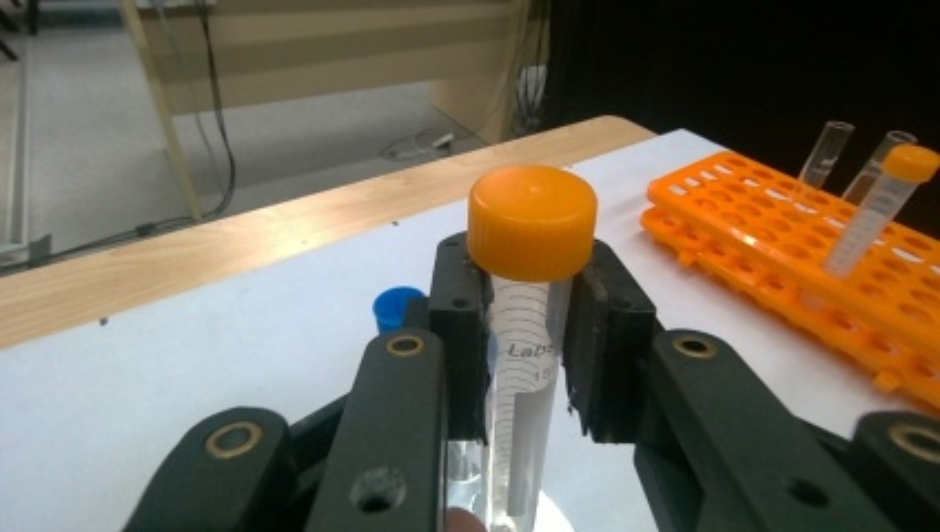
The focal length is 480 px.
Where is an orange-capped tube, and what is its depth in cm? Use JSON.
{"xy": [533, 202], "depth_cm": 8.8}
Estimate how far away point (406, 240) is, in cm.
36.9
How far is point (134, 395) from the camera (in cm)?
24.7
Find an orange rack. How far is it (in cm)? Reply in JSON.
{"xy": [759, 238], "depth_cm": 32.1}
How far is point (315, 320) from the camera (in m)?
0.298
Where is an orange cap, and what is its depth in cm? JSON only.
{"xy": [912, 160], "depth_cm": 24.3}
